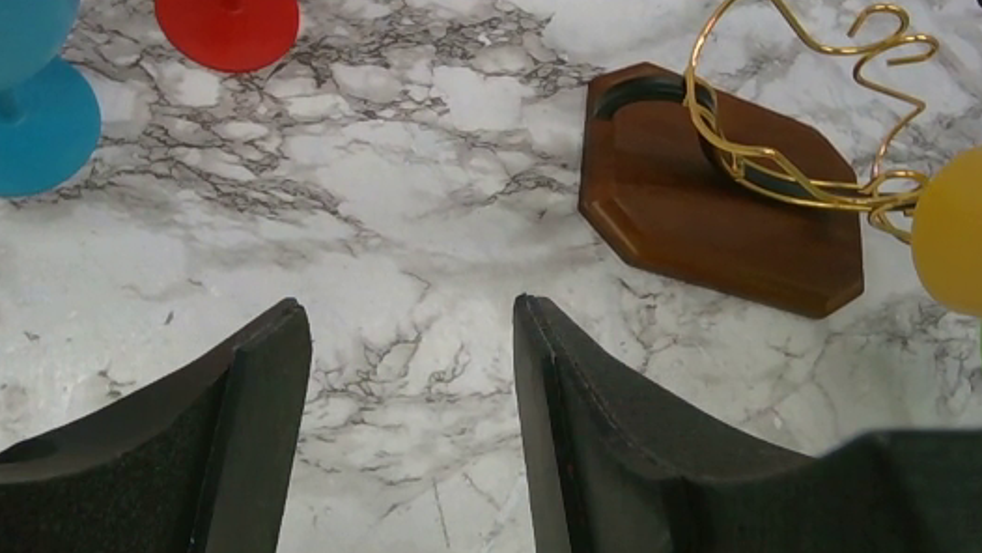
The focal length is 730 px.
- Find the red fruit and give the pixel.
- I can't find the red fruit in this picture.
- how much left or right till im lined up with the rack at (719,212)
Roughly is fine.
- Right 18 centimetres
